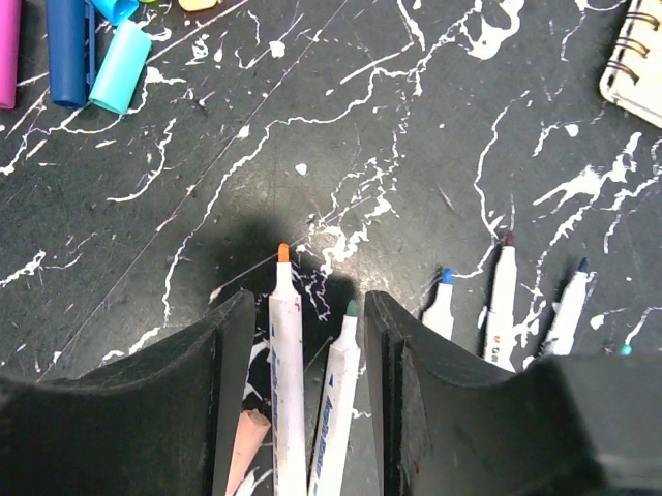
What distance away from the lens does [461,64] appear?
0.174 meters

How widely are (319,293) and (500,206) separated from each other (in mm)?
89

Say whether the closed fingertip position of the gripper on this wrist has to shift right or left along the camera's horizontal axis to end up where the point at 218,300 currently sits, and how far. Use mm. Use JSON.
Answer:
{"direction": "left", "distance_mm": 37}

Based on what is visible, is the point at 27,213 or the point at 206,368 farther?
the point at 27,213

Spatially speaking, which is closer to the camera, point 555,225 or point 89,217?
point 89,217

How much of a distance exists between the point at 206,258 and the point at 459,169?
0.113 meters

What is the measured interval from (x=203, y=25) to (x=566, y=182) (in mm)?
169

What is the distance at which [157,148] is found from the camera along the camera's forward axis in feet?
0.511

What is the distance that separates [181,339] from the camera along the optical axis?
95mm

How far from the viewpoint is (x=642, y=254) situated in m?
0.193

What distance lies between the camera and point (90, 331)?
0.155m

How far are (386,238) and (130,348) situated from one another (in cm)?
11.1

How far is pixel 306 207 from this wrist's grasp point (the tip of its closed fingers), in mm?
39

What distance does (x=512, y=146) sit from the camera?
18.0 cm

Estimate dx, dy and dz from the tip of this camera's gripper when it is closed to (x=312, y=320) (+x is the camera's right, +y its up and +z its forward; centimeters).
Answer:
(0.0, -1.2, 1.9)

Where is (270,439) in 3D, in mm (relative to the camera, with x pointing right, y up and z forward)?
(-25, -78, 167)

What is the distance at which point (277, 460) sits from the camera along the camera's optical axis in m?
0.159

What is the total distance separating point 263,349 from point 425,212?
0.089 metres

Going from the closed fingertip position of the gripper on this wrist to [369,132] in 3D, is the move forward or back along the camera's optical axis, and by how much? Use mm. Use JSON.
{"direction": "forward", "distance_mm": 20}

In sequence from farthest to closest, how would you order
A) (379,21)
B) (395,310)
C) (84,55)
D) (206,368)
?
(379,21) → (84,55) → (395,310) → (206,368)

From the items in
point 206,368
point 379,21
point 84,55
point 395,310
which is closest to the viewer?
point 206,368

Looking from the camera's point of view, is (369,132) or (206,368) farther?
(369,132)

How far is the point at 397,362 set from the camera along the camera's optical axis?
9.0cm

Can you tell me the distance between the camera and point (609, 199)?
0.189 metres

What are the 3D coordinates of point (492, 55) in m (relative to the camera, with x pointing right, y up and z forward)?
(0.070, 0.086, 0.176)

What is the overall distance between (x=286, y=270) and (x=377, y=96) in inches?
3.20

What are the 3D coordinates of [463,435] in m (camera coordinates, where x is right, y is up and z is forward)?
(0.018, -0.025, 0.054)
